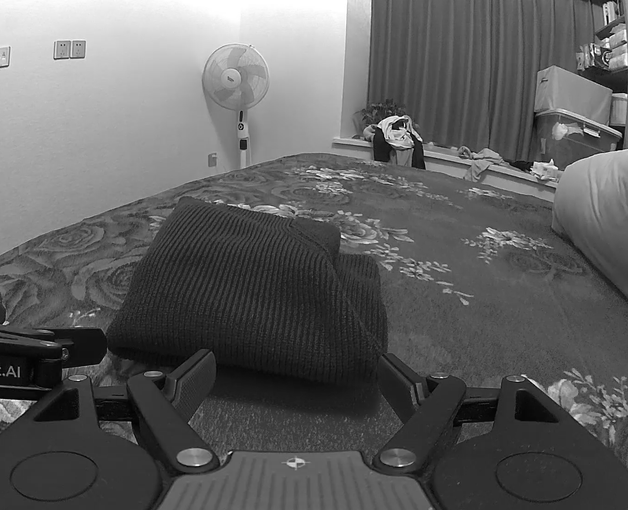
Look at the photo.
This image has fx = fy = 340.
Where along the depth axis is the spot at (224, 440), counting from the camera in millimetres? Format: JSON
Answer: {"estimate_mm": 233}
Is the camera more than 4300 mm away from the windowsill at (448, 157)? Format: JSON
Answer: {"estimate": false}
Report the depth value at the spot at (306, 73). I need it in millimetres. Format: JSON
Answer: {"estimate_mm": 2081}
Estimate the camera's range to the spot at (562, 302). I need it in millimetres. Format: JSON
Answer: {"estimate_mm": 499}
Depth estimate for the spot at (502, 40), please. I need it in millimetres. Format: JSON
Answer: {"estimate_mm": 2014}
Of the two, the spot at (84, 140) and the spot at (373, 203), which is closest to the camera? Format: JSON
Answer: {"estimate": "spot at (373, 203)"}
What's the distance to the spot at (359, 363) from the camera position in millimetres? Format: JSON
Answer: {"estimate_mm": 260}
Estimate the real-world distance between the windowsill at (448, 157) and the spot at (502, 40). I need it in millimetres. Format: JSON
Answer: {"estimate_mm": 1243}
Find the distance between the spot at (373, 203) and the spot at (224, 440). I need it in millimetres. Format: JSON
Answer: {"estimate_mm": 793}
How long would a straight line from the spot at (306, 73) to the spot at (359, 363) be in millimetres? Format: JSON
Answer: {"estimate_mm": 2237}
